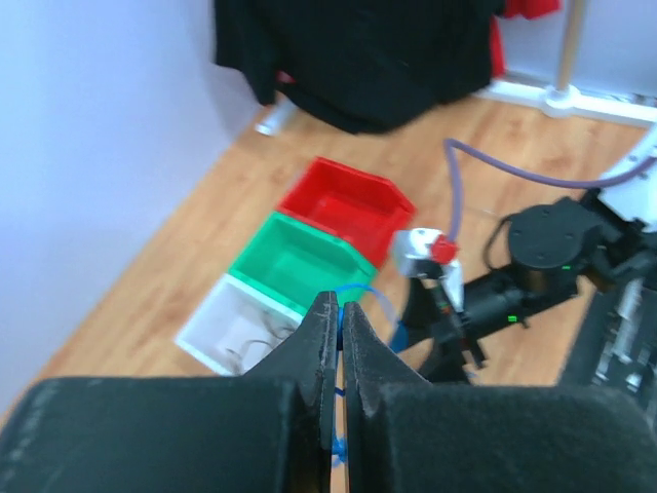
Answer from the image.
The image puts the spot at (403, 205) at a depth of 678 millimetres.
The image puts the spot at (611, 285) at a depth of 386 millimetres.
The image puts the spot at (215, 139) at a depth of 881 millimetres.
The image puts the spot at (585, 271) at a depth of 384 millimetres.
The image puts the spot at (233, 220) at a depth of 809 millimetres.
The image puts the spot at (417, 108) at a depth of 800 millimetres.
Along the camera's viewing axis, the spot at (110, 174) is 724 millimetres out.
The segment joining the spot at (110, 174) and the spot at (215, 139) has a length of 224 millimetres.
